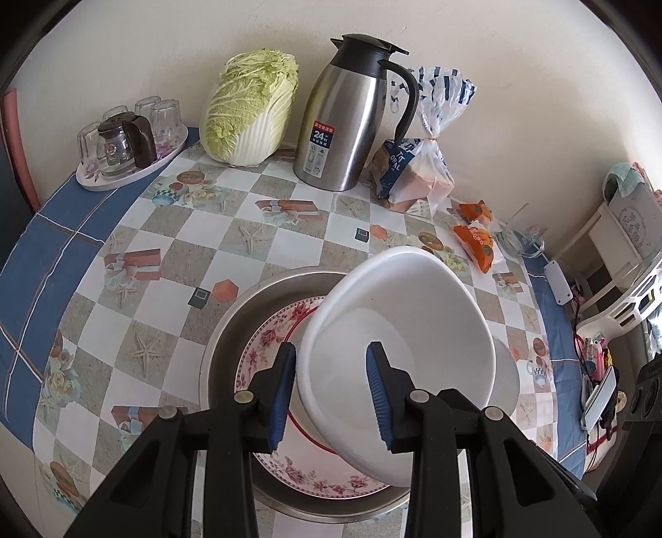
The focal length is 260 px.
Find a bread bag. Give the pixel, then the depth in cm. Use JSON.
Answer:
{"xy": [418, 166], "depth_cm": 35.4}

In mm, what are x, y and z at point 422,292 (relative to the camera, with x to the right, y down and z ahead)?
(55, 5, 145)

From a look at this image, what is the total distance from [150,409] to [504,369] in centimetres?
41.6

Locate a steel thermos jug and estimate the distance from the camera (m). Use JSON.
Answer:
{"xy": [352, 116], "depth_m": 0.320}

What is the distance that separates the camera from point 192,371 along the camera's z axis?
0.716 ft

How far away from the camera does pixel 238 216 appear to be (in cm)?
34.0

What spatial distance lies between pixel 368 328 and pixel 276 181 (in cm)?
34.4

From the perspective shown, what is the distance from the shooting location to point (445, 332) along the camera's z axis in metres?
0.147

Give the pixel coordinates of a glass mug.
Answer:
(521, 240)

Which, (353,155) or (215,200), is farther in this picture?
(353,155)

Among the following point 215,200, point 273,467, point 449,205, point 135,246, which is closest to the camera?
point 273,467

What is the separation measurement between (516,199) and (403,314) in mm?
616

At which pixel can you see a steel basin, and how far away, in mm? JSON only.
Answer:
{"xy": [232, 331], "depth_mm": 196}

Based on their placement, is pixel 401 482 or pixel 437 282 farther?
pixel 437 282

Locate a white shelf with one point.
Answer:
[621,265]

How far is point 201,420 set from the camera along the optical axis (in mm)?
68

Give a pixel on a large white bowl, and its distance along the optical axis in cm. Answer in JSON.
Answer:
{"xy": [406, 327], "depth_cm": 15.8}

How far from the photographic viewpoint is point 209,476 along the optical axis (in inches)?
1.75

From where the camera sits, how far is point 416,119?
322 millimetres

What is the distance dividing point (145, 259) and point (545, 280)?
32.56 inches

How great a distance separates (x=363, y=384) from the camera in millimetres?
142

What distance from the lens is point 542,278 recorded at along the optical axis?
0.481 metres

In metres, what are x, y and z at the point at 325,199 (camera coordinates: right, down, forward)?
(-0.008, -0.142, 0.409)
